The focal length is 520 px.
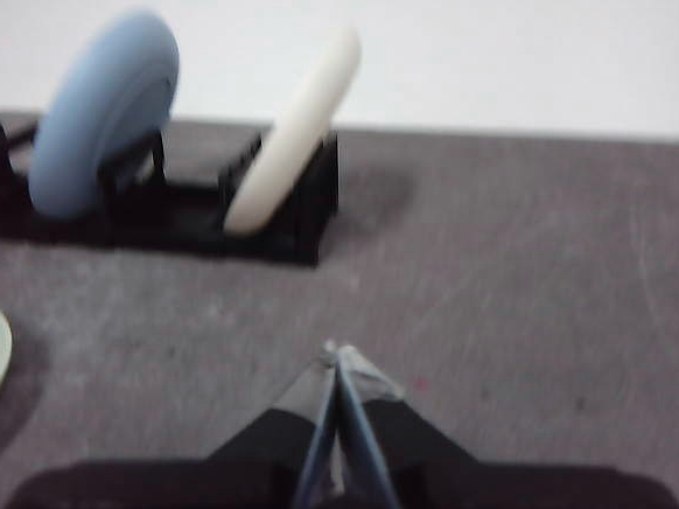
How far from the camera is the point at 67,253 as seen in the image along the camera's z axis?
0.46m

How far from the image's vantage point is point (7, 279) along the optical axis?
41.9 centimetres

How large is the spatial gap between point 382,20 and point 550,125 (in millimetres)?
276

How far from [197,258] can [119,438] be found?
7.52 inches

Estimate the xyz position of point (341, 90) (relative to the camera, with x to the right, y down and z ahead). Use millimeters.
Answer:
(1, -117, 376)

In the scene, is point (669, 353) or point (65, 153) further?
point (65, 153)

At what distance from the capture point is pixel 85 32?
2.589 ft

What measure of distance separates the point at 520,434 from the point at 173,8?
0.73 meters

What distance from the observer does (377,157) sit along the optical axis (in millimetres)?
667

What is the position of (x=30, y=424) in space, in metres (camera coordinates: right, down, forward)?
(-0.172, 0.095, 0.293)

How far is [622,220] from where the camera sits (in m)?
0.51

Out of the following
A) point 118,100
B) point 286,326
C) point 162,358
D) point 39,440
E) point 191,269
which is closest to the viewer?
point 39,440

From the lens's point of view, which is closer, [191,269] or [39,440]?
[39,440]

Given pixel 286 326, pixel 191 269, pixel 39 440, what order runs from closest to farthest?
pixel 39 440 → pixel 286 326 → pixel 191 269

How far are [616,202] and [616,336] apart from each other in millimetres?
233

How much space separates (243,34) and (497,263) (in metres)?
0.53

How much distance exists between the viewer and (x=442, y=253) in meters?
0.45

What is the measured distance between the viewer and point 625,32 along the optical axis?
67.8 cm

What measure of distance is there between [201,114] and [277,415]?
80.0cm

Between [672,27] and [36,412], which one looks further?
[672,27]

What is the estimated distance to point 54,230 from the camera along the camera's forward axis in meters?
0.46

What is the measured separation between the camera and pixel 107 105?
38.9 centimetres

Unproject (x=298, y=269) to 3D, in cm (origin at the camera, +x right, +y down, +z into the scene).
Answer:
(-3.4, 1.2, 43.4)
